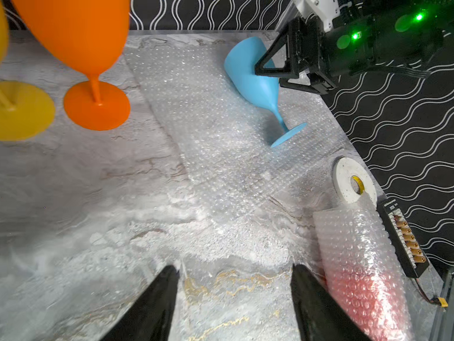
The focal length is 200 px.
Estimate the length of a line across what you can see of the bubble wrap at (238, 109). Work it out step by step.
True size ≈ 30.8 cm
Endpoints: (200, 44), (284, 185)
Size in pixels = sqrt((284 - 200)^2 + (185 - 44)^2) = 164 px
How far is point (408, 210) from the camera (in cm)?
50.1
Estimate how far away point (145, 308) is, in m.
0.069
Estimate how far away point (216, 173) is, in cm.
30.6
